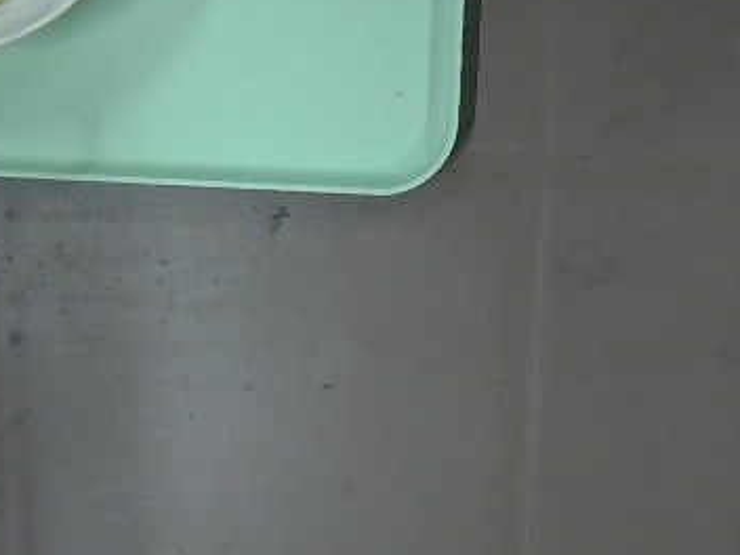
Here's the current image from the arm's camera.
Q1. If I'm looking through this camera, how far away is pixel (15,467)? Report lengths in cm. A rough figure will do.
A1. 48

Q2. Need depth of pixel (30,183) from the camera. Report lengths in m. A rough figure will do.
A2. 0.46

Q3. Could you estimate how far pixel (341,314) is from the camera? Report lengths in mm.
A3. 452

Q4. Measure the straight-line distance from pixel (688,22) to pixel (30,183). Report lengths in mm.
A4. 302

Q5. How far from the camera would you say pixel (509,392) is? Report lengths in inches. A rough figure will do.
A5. 18

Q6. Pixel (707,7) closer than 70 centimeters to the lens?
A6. yes

